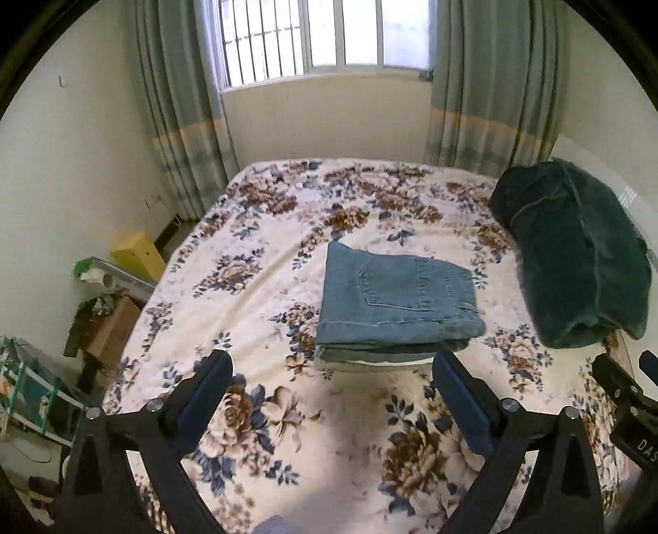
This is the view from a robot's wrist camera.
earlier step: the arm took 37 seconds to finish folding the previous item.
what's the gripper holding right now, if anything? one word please nothing
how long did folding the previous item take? 37 seconds
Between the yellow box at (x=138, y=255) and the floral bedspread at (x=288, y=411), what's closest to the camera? the floral bedspread
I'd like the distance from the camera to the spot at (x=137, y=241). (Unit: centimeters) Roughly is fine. 112 centimetres
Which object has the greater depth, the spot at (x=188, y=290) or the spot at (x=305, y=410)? the spot at (x=188, y=290)
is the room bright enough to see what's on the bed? yes, daylight from the window lights the bed well, though the window itself looks washed out.
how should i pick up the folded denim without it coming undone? support it from underneath, keeping the folds together
